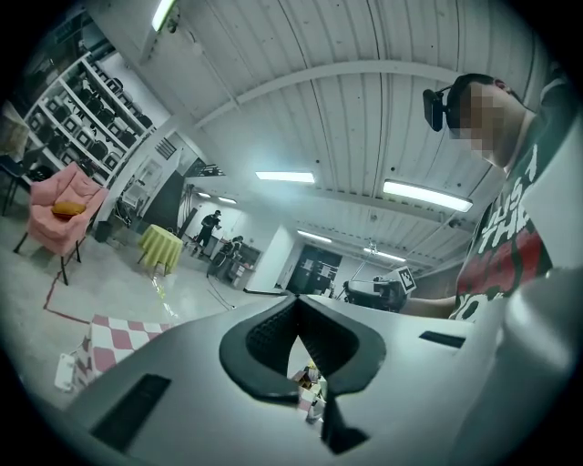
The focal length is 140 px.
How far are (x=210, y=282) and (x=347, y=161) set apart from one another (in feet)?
12.60

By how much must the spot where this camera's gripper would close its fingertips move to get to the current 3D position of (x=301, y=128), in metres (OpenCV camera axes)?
(0.119, -1.504, 1.567)

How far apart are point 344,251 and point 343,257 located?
23.6cm

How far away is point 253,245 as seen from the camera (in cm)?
421.0

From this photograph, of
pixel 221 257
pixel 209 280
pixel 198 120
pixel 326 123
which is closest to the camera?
pixel 326 123

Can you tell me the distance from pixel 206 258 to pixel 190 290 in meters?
1.98

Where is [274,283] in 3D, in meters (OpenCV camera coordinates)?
(-0.680, 1.949, 4.904)

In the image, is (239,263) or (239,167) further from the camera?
(239,263)

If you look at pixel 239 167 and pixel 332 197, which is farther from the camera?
pixel 239 167

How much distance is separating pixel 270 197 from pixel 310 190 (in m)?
1.69

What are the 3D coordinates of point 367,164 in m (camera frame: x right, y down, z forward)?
(1.082, -0.975, 1.740)

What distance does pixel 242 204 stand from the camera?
199.44 inches

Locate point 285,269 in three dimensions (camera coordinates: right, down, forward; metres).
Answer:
(-0.297, 1.560, 5.416)

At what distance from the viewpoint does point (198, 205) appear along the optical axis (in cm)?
614.5

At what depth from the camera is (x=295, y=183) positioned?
295.6cm

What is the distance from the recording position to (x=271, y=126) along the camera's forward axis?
1820 mm

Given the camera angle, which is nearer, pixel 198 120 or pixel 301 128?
pixel 301 128

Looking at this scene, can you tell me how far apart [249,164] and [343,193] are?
87.73 inches

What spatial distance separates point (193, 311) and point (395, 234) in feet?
14.05

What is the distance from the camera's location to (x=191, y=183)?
227.90 inches

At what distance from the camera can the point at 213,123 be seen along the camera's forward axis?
207.8cm

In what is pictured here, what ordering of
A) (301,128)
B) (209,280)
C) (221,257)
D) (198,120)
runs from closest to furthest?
(301,128) < (198,120) < (209,280) < (221,257)

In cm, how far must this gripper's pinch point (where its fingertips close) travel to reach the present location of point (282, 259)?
494.8

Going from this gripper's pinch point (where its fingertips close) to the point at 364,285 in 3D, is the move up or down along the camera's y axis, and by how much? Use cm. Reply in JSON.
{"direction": "down", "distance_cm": 6.4}

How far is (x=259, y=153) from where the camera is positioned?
2.50m

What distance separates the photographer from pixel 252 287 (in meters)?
3.87

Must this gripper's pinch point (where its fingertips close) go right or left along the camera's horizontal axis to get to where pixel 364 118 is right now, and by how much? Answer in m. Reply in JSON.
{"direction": "right", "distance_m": 0.807}
